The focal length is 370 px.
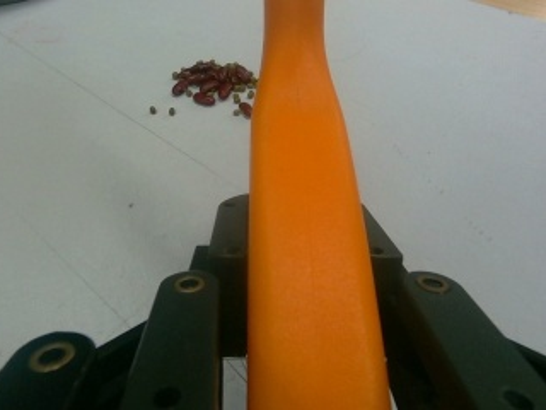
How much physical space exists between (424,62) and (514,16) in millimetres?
114

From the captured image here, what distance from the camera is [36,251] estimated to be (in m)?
0.187

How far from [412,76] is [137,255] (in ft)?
0.754

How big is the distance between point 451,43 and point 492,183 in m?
0.145

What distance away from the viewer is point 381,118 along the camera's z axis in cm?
25.1

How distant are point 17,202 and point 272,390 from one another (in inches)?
8.16

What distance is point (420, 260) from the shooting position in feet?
0.625

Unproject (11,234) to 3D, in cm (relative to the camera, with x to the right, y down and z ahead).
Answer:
(-14.2, 1.6, 19.3)

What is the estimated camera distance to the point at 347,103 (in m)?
0.259

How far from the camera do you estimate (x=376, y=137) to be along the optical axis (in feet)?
0.788

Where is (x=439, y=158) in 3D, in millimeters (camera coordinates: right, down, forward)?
(101, -29, 231)

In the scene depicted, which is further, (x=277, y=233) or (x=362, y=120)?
(x=362, y=120)

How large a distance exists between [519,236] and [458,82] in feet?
0.423

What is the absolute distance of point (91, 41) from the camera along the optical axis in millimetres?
301

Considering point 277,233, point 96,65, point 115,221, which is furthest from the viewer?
point 96,65

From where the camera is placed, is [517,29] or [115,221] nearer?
[115,221]

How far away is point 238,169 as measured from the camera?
0.223 meters

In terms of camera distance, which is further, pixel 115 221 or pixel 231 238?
pixel 115 221

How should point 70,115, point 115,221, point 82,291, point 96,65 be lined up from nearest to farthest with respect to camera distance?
point 82,291, point 115,221, point 70,115, point 96,65

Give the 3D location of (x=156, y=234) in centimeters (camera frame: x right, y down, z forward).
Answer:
(-6.3, 1.6, 19.5)

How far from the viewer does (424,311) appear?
0.067 m

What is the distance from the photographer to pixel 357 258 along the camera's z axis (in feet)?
0.247

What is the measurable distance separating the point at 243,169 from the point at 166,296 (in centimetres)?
15.8
